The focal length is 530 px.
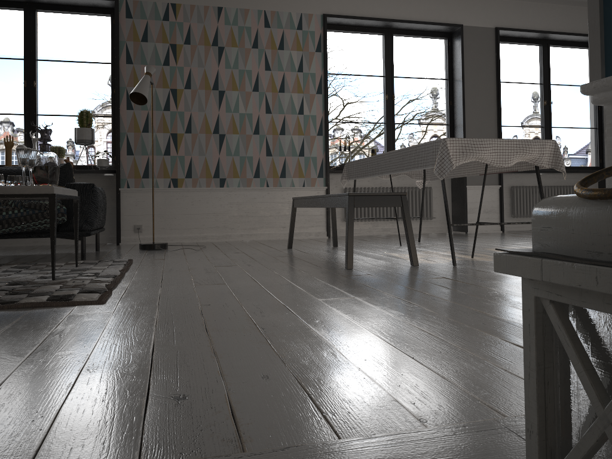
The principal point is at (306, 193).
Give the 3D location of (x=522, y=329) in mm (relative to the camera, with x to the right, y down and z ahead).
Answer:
(648, 409, 1586)

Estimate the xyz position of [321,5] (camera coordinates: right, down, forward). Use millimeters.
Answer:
(186, -2215, 6220)

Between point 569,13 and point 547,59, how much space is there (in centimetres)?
64

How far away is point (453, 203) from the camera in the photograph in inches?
269

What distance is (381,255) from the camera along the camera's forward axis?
3953 millimetres

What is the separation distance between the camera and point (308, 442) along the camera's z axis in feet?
2.81

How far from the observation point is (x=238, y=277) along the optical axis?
9.46ft

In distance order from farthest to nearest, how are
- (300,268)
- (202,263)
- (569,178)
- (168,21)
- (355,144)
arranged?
1. (355,144)
2. (569,178)
3. (168,21)
4. (202,263)
5. (300,268)

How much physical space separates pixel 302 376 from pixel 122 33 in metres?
5.33

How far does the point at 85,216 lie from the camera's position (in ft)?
13.1

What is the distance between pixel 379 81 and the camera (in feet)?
130

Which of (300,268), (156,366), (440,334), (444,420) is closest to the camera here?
(444,420)

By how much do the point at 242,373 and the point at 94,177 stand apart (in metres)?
5.11

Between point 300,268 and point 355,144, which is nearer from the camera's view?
point 300,268

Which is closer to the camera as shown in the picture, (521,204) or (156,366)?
(156,366)

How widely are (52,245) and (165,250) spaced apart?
1.96 m

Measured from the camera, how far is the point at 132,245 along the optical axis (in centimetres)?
539

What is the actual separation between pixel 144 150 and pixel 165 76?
0.84 meters

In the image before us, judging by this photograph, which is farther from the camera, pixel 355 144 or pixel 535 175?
pixel 355 144

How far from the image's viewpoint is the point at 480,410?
98cm

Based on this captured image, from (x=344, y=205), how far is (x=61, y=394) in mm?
2337

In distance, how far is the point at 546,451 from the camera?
628 millimetres

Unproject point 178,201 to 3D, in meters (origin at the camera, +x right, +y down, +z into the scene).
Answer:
(-1.39, 0.09, 5.75)
